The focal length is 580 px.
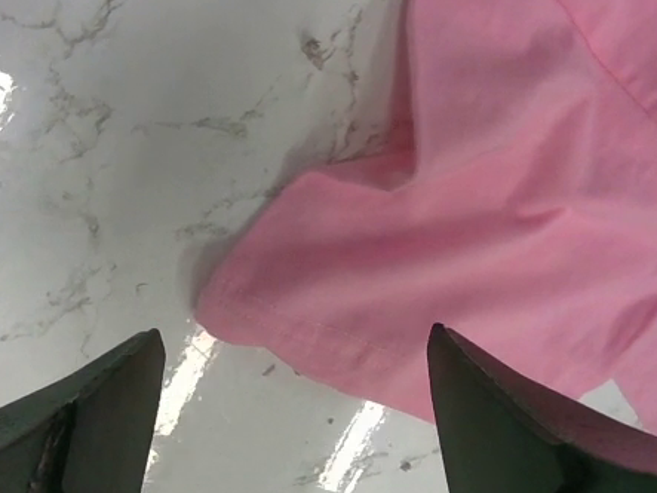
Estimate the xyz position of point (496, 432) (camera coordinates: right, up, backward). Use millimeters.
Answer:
(29, -32, -99)

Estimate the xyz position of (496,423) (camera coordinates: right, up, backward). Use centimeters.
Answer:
(2.9, -3.0, -9.9)

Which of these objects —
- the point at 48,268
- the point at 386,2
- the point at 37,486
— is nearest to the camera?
the point at 37,486

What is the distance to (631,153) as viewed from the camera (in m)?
0.23

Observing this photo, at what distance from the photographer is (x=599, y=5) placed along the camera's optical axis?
0.22m

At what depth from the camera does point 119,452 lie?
11.0cm

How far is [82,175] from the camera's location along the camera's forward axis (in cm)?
17.1

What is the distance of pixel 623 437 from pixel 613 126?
17.7 centimetres

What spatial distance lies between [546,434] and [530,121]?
0.15 m

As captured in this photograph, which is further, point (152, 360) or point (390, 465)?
point (390, 465)

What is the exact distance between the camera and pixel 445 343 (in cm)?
13.5

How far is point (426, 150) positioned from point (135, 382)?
10.7cm

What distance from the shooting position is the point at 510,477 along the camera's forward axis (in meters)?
0.09

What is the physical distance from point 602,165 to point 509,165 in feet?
0.12

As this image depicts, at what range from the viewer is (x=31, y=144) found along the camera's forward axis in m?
0.16

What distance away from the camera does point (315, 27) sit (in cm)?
18.7

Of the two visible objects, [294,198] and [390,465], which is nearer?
[294,198]

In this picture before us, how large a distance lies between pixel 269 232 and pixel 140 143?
0.164ft

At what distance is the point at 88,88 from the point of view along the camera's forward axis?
0.17m

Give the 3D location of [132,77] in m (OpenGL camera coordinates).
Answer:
(-0.058, 0.050, -0.170)

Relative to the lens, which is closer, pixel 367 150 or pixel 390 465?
pixel 367 150

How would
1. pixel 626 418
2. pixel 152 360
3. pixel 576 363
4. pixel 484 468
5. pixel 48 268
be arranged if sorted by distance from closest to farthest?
pixel 484 468 → pixel 152 360 → pixel 48 268 → pixel 576 363 → pixel 626 418

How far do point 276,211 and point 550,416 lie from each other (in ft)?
0.40
